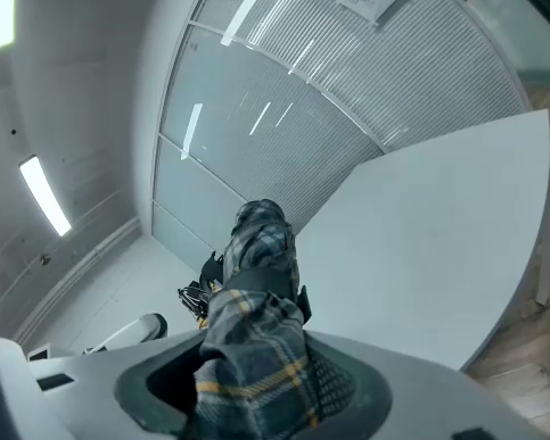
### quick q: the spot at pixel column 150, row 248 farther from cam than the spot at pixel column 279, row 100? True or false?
True.

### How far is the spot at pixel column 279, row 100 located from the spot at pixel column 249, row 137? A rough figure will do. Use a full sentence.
The vector from the spot at pixel column 279, row 100 to the spot at pixel column 249, row 137 has a length of 33 cm.

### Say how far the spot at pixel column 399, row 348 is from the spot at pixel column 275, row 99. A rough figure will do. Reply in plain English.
Straight-line distance, the spot at pixel column 399, row 348 to the spot at pixel column 275, row 99: 130 cm.

